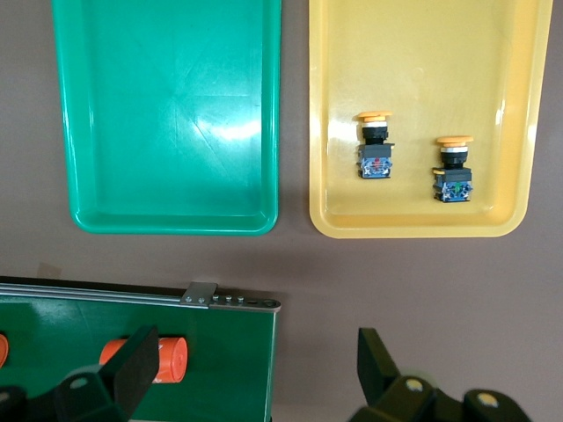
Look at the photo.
> How far away does the surface at (215, 55) sit from the point where this was shot? I need it in inches. Format: JSON
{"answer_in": 15.9}
> How far away does the surface at (142, 232) sit from the point where this was shot? I need it in inches. Format: JSON
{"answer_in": 16.4}
> How far away does the surface at (55, 331) sit from the point where this was shot? I need it in inches. Format: JSON
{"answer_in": 15.2}
> How far away does the surface at (427, 141) sit from the point where this was shot? I need it in inches. Format: JSON
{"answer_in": 16.6}
> How far away does the surface at (474, 161) sit from the point where this was shot? I need it in inches. Format: JSON
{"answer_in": 16.8}
